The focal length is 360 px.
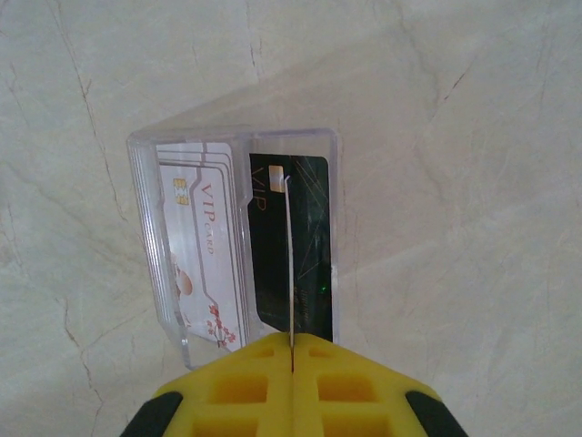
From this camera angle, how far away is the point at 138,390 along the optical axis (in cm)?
20.8

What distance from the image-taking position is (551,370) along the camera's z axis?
0.28 metres

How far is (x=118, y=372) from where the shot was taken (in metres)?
0.20

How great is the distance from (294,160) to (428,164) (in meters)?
0.11

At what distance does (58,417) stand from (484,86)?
307mm

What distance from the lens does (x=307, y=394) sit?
6.3cm

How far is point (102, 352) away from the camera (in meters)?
0.20

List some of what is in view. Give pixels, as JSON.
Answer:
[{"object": "clear plastic sleeve", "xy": [145, 182]}]

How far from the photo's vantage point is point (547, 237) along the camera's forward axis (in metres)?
0.24

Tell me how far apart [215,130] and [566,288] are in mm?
268

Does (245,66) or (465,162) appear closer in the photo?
(245,66)

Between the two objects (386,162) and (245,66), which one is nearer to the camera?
(245,66)

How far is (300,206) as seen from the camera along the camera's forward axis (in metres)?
0.13

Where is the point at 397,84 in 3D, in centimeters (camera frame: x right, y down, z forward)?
(6.0, -7.3, 19.0)

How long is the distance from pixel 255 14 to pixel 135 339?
0.593 feet

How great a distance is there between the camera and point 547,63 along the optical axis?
8.07 inches

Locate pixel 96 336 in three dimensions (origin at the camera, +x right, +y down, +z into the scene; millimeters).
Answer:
(-104, 64, 194)

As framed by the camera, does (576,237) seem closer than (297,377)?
No
